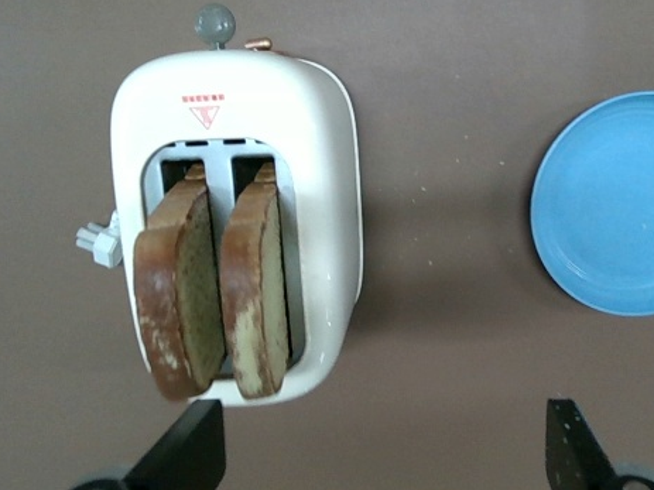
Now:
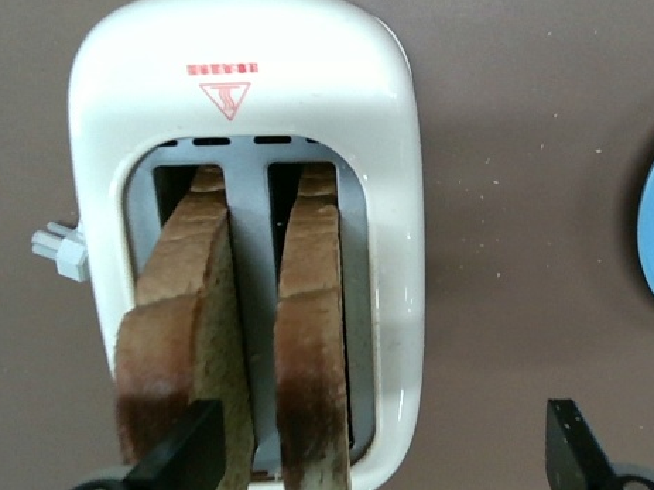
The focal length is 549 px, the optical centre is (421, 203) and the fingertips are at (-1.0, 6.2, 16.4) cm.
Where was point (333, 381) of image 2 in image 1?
[252, 265]
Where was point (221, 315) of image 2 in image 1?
[199, 248]
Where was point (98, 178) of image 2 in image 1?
[126, 170]
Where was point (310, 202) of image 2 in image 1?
[260, 184]
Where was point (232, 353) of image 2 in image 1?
[207, 278]
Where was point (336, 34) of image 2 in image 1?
[272, 75]
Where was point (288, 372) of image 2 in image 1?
[228, 258]
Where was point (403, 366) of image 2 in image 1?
[324, 294]
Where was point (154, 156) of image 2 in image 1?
[161, 153]
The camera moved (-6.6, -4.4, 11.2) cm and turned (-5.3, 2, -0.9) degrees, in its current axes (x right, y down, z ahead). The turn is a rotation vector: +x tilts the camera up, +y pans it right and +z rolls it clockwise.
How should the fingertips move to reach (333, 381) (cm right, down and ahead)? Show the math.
Same point in image 1: (252, 265)
Lens distortion: small
Corrected for the turn = (252, 265) rotated by (5.3, -2, 0.9) degrees = (231, 212)
Parallax in y = 212 − 381 = -169 px
Pixels from centre = 212 − 203 = 9 px
Depth = (focal length × move down − pixels from centre × move ahead) / parallax = (549 × (-4.4) − 9 × 11.2) / (-169) = (-2415.6 − 100.8) / (-169) = -2516.4 / (-169) = 14.9 cm
Right of the camera = (x − centre x) × depth / focal length = (333 − 421) × 14.9 / 549 = -2.4 cm
Down from the camera = (y − centre y) × depth / focal length = (381 − 203) × 14.9 / 549 = 4.8 cm
Offset = (right, down, depth) − fingertips = (-2.4, 4.8, 14.9) − (-1.0, 6.2, 16.4) = (-1.4, -1.4, -1.5) cm
Between the fingers? maybe
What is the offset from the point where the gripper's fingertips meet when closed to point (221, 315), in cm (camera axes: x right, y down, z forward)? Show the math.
Same point in image 1: (199, 248)
Lens distortion: small
Corrected for the turn = (199, 248) rotated by (5.3, -2, 0.9) degrees = (177, 194)
Parallax in y = 194 − 315 = -121 px
Pixels from centre = 194 − 203 = -9 px
Depth = (focal length × move down − pixels from centre × move ahead) / parallax = (549 × (-4.4) − (-9) × 11.2) / (-121) = (-2415.6 − (-100.8)) / (-121) = -2314.8 / (-121) = 19.1 cm
Right of the camera = (x − centre x) × depth / focal length = (221 − 421) × 19.1 / 549 = -7.0 cm
Down from the camera = (y − centre y) × depth / focal length = (315 − 203) × 19.1 / 549 = 3.9 cm
Offset = (right, down, depth) − fingertips = (-7.0, 3.9, 19.1) − (-1.0, 6.2, 16.4) = (-6.0, -2.3, 2.7) cm
Between the fingers? no
